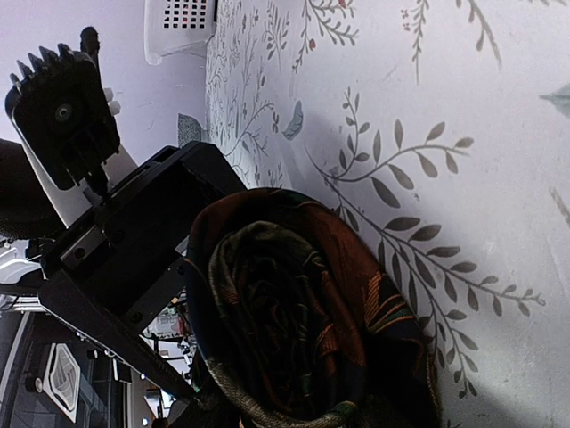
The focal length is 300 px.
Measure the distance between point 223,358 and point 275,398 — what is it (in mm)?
17

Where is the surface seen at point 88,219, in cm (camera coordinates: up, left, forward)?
(-0.4, 10.1, 13.3)

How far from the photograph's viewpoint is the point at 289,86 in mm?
137

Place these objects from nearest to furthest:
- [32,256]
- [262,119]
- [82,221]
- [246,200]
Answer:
[246,200]
[82,221]
[262,119]
[32,256]

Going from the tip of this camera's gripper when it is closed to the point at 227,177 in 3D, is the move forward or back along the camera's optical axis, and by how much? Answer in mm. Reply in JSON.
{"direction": "forward", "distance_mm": 45}

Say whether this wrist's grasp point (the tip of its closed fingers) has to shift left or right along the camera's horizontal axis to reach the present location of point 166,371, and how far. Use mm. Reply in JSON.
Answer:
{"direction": "left", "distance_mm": 44}

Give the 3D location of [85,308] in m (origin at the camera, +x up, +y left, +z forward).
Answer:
(-0.038, 0.080, 0.099)

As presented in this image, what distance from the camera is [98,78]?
0.092 meters

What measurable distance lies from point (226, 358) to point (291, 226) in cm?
5.3

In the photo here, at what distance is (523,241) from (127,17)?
0.758 meters

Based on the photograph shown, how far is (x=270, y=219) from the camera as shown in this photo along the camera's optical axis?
4.37 inches

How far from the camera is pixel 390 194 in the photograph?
76 millimetres

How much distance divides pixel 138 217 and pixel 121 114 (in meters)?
0.612

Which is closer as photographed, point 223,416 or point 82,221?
point 223,416

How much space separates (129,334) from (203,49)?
26.20 inches

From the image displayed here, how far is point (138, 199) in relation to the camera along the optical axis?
0.437 feet

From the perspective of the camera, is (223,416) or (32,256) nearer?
(223,416)

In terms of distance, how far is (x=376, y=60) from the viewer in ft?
0.242

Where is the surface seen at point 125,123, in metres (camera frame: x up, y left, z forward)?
(0.207, 0.377, 0.622)

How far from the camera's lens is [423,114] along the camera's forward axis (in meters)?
0.061

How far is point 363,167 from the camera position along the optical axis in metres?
0.086

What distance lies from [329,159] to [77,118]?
0.322 ft

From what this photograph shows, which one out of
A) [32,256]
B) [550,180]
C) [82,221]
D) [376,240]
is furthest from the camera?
[32,256]

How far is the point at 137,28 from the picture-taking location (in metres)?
0.537

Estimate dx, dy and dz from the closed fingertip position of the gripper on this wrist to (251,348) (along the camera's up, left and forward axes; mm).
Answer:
(16, 11, -17)

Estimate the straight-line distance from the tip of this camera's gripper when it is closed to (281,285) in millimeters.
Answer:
29

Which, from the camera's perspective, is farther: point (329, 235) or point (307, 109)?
point (307, 109)
